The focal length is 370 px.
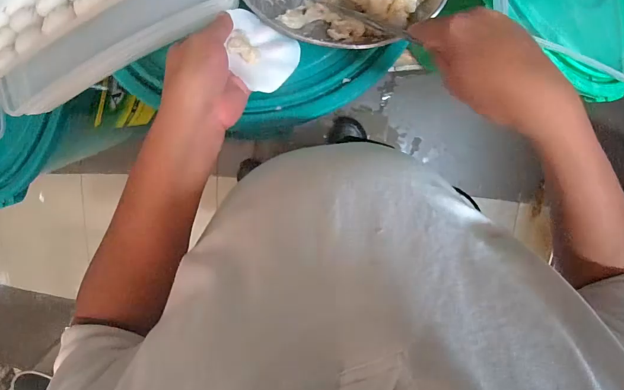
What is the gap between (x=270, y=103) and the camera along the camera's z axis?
43.0 cm

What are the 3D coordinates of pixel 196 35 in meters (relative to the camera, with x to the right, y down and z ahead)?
(-0.096, -0.139, 0.280)

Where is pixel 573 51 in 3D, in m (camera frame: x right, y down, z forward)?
(0.395, -0.224, 0.413)

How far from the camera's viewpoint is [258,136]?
448 mm

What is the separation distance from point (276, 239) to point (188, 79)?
149 mm

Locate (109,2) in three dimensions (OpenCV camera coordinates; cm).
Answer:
(-20.4, -20.7, 29.9)

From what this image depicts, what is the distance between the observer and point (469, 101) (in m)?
0.249

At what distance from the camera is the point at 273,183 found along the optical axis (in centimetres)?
29.7

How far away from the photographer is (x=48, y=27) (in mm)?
290

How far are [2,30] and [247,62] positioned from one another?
0.308 meters

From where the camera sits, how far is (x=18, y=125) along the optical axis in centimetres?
41.4

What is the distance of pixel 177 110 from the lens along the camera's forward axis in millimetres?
274

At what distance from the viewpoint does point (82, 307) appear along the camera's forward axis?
27.7 centimetres

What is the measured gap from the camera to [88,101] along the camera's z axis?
0.497m
